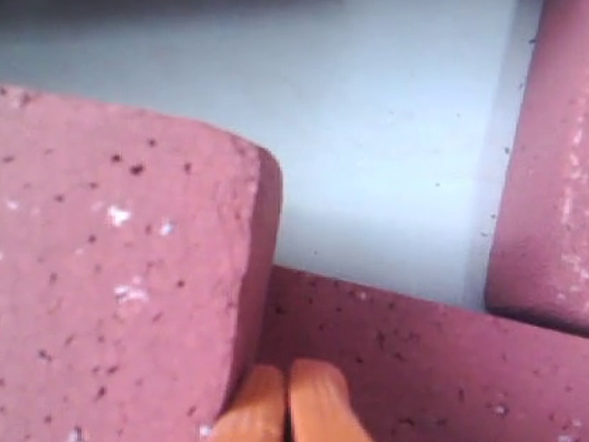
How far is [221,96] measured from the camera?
20.5cm

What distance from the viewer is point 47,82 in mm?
207

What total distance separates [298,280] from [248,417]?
5.7 cm

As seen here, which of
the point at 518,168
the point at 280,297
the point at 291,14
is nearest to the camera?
the point at 280,297

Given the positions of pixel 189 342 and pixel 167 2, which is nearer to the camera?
pixel 189 342

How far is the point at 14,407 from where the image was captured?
0.10 metres

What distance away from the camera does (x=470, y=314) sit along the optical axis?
0.485 ft

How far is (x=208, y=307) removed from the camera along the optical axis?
0.330 feet

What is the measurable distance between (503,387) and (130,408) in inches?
3.26

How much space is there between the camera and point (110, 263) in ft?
0.33

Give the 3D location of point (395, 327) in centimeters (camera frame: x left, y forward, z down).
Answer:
(-2.2, 14.8, 2.3)

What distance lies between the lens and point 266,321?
149 mm

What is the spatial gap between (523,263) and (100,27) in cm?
13.8

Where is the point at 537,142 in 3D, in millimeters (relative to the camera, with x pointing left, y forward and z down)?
(-60, 173, -19)

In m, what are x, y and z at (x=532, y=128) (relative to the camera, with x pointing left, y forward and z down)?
(-0.061, 0.181, -0.024)

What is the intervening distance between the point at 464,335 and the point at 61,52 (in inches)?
5.59

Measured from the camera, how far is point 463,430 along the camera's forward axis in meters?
0.15

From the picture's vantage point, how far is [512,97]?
0.666 ft

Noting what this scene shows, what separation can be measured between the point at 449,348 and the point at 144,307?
0.07 meters

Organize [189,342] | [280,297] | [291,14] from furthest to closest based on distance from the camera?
[291,14]
[280,297]
[189,342]

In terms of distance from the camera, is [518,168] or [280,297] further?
[518,168]

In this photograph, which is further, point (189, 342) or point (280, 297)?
point (280, 297)
